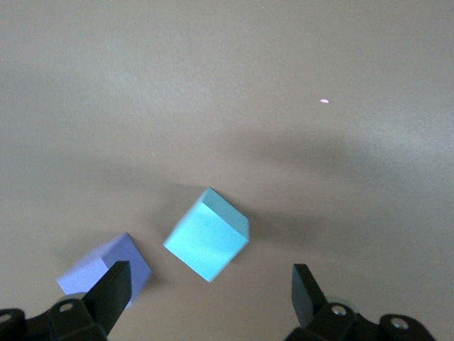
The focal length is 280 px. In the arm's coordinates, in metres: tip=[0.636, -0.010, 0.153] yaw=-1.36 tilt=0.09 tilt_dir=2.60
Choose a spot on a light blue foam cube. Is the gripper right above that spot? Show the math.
Light blue foam cube: pixel (211, 232)
Going straight down, the gripper lands at: (225, 221)
Offset right in the picture ~ -0.013 m
Offset up in the picture ~ -0.010 m
Picture right, in the arm's axes = (cos(yaw), sin(yaw)) = (cos(-1.36), sin(-1.36)) = (0.209, -0.978)
Picture up, in the arm's axes = (-sin(yaw), cos(yaw)) = (0.978, 0.209)
Move = offset right * picture right + offset up * picture up = -0.013 * (0.209, -0.978) + (-0.010) * (0.978, 0.209) = (-0.012, 0.011) m
Target = tip + move = (0.636, -0.010) + (-0.012, 0.011) = (0.624, 0.001) m
Distance to move = sqrt((-0.012)**2 + 0.011**2) = 0.016 m
Lined up (within 0.02 m)? 0.016 < 0.02, so yes
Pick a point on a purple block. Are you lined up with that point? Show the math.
Purple block: pixel (86, 273)
Going straight down, the gripper lands at: (225, 221)
Offset right in the picture ~ -0.145 m
Offset up in the picture ~ -0.055 m
Picture right, in the arm's axes = (cos(yaw), sin(yaw)) = (cos(-1.36), sin(-1.36)) = (0.209, -0.978)
Picture up, in the arm's axes = (-sin(yaw), cos(yaw)) = (0.978, 0.209)
Move = offset right * picture right + offset up * picture up = -0.145 * (0.209, -0.978) + (-0.055) * (0.978, 0.209) = (-0.084, 0.130) m
Target = tip + move = (0.636, -0.010) + (-0.084, 0.130) = (0.552, 0.120) m
Distance to move = sqrt((-0.084)**2 + 0.130**2) = 0.155 m
Lined up (within 0.02 m)? 0.155 >= 0.02, so no
